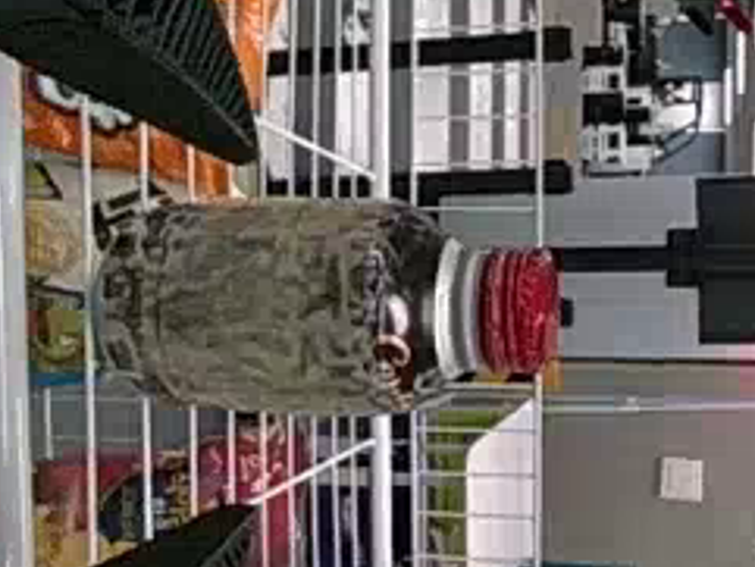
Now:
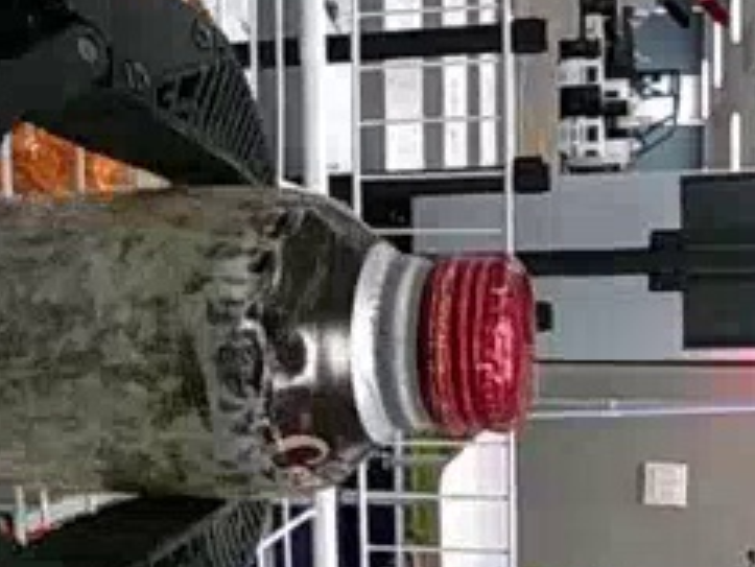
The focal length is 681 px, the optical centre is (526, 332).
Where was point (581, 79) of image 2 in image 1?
[603, 86]
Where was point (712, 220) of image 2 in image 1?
[726, 221]
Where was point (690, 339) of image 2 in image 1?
[705, 335]
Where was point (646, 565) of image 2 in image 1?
[664, 559]
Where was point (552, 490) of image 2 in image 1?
[571, 483]
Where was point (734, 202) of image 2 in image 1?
[747, 203]
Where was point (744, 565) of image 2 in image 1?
out of view
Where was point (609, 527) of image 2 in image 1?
[625, 521]
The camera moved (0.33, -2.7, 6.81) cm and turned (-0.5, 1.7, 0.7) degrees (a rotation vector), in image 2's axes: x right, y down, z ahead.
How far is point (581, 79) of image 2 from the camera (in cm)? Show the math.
Match in image 1: (603, 86)
Lens distortion: small
With the camera's turn undone = (603, 86) rotated by (0.5, -1.7, -0.7) degrees = (580, 79)
Parallax in x = 580 - 581 = -1 px, too small to triangulate
Depth ≈ 866.3 cm
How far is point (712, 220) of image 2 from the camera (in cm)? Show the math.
Match in image 1: (726, 221)
Lens distortion: small
With the camera's turn undone = (726, 221) rotated by (0.5, -1.7, -0.7) degrees = (703, 214)
Parallax in x = 703 - 712 = -9 px, too small to triangulate
Depth ≈ 127.5 cm
